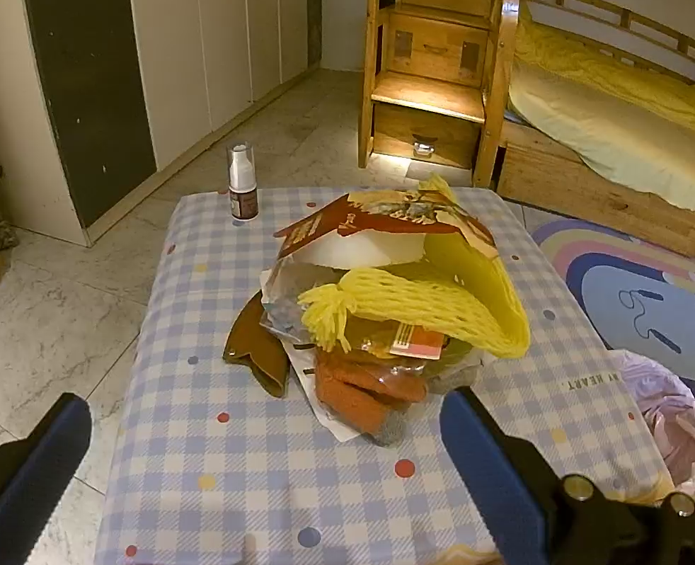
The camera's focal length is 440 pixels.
Q: Let me check the distance from point 458,31 to point 389,320. Give it in m.
A: 1.62 m
Q: I need to know which of point 389,320 and point 140,253 is farther from the camera.
A: point 140,253
Q: How far off is point 378,89 from whoever took this picture (m)?
A: 1.48 m
Q: Checking: how far is point 140,253 from point 416,118 (m)?
A: 1.10 m
